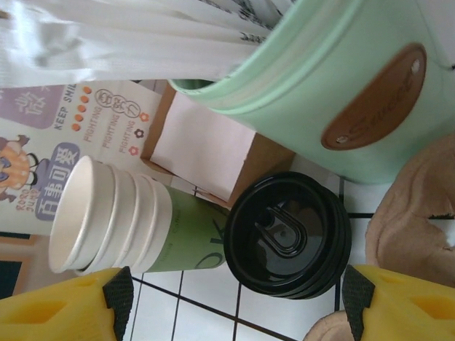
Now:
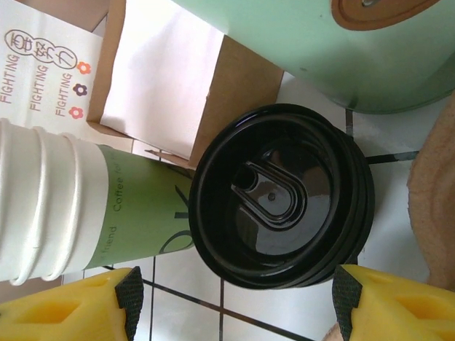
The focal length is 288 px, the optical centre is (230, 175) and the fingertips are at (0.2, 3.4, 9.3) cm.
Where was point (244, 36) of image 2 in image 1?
[269, 135]
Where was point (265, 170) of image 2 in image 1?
[280, 214]
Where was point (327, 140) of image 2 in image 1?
[322, 201]
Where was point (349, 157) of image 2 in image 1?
[334, 212]
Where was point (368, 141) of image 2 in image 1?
[352, 202]
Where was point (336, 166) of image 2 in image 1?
[326, 218]
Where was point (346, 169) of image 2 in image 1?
[332, 221]
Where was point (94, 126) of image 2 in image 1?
[145, 162]
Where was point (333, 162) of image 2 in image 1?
[324, 215]
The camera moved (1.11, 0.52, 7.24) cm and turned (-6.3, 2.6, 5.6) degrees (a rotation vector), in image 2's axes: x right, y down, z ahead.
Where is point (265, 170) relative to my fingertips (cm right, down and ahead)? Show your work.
In image 1: (280, 214)
Lens distortion: small
With the camera's turn undone = (280, 214) rotated by (6.3, -2.6, -5.6) degrees = (268, 178)
Disparity in y = 178 - 170 = 8 px, too small to triangulate
Depth ≈ 16.1 cm
Right of the camera = (x - centre x) × depth / focal length = (265 - 230) × 16.1 / 288 = 2.0 cm
Down from the camera = (y - centre y) × depth / focal length = (170 - 175) × 16.1 / 288 = -0.3 cm
Offset = (right, down, depth) - fingertips = (2.0, -0.3, 16.1) - (0.2, 3.4, 9.3) = (1.8, -3.7, 6.8) cm
Between the fingers? no
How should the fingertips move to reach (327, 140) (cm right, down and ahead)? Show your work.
In image 1: (322, 201)
Lens distortion: small
With the camera's turn undone = (322, 201) rotated by (6.3, -2.6, -5.6) degrees = (308, 161)
Disparity in y = 161 - 140 = 21 px
Pixels from centre = 161 - 175 = -14 px
Depth = (focal length × move down - pixels from centre × move ahead) / disparity = (288 × 0.52 - (-14) × 7.24) / 21 = (149.76 - (-101.36)) / 21 = 251.12 / 21 = 12.0 cm
Right of the camera = (x - centre x) × depth / focal length = (327 - 230) × 12.0 / 288 = 4.0 cm
Down from the camera = (y - centre y) × depth / focal length = (140 - 175) × 12.0 / 288 = -1.5 cm
Offset = (right, down, depth) - fingertips = (4.0, -1.5, 12.0) - (0.2, 3.4, 9.3) = (3.8, -4.9, 2.7) cm
Between the fingers? no
